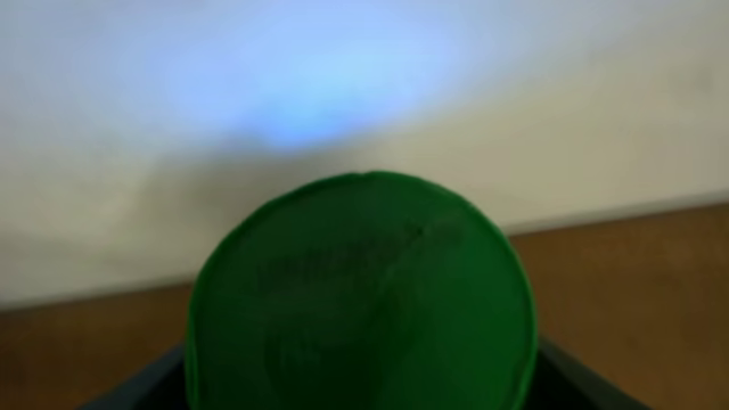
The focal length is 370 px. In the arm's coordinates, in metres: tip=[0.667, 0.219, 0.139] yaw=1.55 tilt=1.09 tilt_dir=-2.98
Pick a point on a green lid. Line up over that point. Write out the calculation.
Green lid: pixel (362, 305)
Going straight down, the gripper lands at: (360, 339)
Error right in the image ≈ 0.010 m
Error up in the image ≈ -0.003 m
Image right, in the arm's axes = (cos(yaw), sin(yaw)) = (cos(1.55), sin(1.55)) = (0.021, 1.000)
Image up, in the arm's axes = (-sin(yaw), cos(yaw)) = (-1.000, 0.021)
Move = error right × image right + error up × image up = 0.010 × (0.021, 1.000) + (-0.003) × (-1.000, 0.021) = (0.003, 0.010) m
New position = tip + move = (0.667, 0.219) + (0.003, 0.010) = (0.670, 0.229) m
Length of the move = √(0.003² + 0.010²) = 0.010 m
Lined up to begin with (within 0.02 m)? 0.010 < 0.02, so yes
